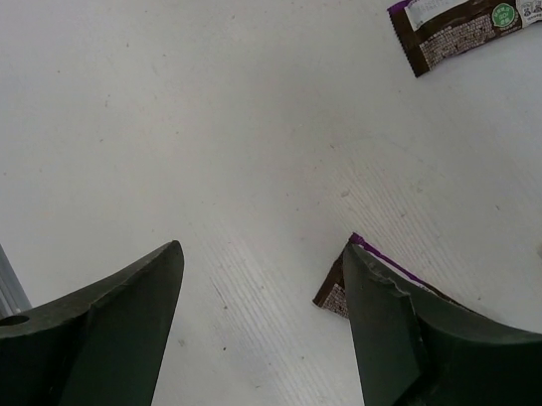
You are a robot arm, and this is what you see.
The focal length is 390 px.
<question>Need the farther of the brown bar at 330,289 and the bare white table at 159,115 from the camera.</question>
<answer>The bare white table.</answer>
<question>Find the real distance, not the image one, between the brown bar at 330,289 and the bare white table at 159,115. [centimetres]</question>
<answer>20.7 centimetres.</answer>
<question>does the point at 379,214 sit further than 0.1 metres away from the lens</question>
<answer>Yes.</answer>
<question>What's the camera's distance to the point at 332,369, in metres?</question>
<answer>0.295 metres.</answer>
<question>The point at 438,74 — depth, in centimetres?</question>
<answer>30.1 centimetres.</answer>
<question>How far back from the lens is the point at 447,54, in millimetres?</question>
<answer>290 millimetres.</answer>
